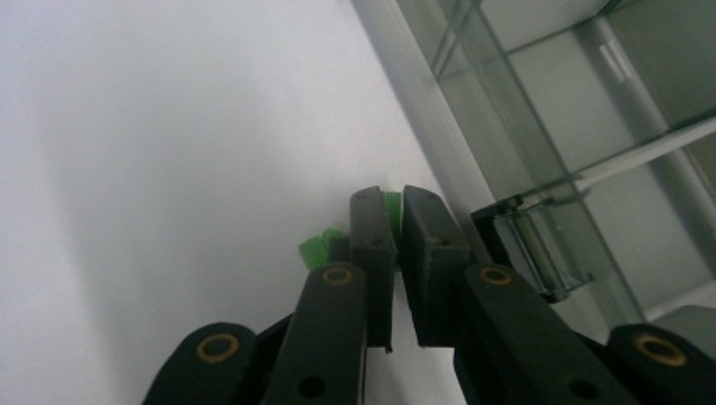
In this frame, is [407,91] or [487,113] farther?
[407,91]

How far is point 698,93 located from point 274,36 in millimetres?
132

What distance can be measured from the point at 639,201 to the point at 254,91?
0.426 feet

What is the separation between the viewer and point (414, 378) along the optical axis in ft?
0.359

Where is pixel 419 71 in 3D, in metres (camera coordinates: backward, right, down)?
(-0.124, 0.021, -0.044)

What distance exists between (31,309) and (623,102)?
20.0 cm

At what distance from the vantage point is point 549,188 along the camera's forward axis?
0.079m

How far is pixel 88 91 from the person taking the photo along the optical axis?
0.123 m

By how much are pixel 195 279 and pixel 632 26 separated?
16.0 centimetres

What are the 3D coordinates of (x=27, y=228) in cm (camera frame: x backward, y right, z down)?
(-11.6, -10.5, 0.8)

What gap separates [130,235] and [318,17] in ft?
0.314

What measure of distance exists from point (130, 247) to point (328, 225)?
63 mm

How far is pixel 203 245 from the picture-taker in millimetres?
115

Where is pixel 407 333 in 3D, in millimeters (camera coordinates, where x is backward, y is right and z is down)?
(-110, 15, 40)

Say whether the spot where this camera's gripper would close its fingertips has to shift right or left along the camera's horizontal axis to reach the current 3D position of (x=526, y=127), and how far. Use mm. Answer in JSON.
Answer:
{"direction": "right", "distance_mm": 28}

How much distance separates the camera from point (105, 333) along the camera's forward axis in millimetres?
111

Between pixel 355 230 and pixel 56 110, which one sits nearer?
pixel 355 230

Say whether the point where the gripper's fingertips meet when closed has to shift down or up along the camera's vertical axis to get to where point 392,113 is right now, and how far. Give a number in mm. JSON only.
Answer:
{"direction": "up", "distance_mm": 36}

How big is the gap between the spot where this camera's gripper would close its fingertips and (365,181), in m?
0.016

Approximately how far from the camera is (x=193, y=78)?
12.4 centimetres

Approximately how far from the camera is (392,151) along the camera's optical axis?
12.0 centimetres

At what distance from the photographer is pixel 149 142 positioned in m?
0.120

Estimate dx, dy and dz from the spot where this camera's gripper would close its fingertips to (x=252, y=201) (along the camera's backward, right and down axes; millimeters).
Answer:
(-5, -42, -7)

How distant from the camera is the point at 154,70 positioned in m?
0.124
